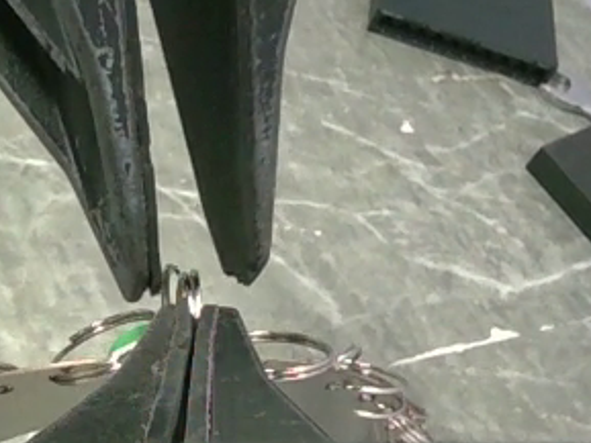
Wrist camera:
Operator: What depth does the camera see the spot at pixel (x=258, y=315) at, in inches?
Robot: 21.3 inches
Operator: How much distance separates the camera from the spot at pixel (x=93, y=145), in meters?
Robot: 0.155 meters
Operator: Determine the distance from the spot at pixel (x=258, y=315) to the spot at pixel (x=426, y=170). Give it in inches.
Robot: 7.6 inches
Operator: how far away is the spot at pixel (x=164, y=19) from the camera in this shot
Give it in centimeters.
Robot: 18.0 centimeters
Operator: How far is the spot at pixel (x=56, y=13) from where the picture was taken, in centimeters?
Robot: 13.7 centimeters
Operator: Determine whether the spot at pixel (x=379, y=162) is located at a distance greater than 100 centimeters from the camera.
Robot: no
